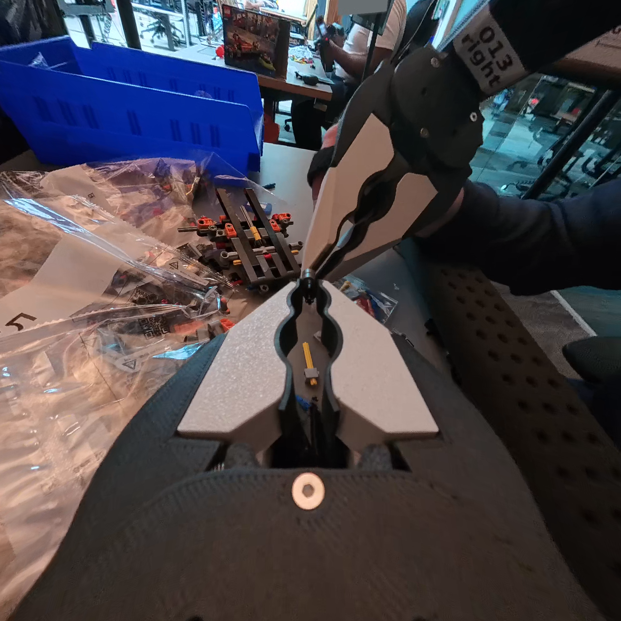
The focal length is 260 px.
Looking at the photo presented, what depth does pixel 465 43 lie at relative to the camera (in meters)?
0.145

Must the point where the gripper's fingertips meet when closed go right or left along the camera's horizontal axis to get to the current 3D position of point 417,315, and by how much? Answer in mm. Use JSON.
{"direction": "right", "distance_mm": 112}

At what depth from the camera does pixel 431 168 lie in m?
0.166

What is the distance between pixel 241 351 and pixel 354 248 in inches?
3.75

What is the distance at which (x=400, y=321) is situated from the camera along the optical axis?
10.39 inches

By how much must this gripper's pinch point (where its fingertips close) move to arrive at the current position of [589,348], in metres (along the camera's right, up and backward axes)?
(0.450, -0.076, -0.268)

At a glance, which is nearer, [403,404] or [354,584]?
[354,584]

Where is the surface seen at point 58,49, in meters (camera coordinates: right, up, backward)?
(-0.357, 0.370, -0.369)

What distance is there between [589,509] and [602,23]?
0.241m

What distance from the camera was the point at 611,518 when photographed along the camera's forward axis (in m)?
0.153

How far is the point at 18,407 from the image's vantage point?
12.3 cm

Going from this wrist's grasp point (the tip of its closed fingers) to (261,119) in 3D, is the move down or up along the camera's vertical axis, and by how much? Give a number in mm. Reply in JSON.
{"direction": "up", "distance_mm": 324}

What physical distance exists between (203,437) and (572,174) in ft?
13.217

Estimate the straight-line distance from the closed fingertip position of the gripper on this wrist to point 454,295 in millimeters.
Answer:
188

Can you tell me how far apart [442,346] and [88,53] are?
65.3 centimetres

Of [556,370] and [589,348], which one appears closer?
[556,370]

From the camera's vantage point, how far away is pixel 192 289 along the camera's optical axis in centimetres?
22.2

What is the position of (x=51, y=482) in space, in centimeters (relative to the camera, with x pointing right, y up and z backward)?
(-11.8, -7.9, -11.9)

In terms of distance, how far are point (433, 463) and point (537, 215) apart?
1.253 feet

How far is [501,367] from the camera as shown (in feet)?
0.702

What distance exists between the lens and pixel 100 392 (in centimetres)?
14.9

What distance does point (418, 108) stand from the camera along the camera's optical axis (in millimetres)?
154

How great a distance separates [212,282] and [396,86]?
19.5 centimetres

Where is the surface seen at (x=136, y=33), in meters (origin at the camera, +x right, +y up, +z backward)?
(-0.658, 1.049, -0.987)

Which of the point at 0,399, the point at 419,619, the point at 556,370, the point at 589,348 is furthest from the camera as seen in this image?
the point at 589,348

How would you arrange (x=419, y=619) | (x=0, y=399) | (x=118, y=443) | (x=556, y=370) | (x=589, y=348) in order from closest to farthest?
(x=419, y=619) < (x=118, y=443) < (x=0, y=399) < (x=556, y=370) < (x=589, y=348)
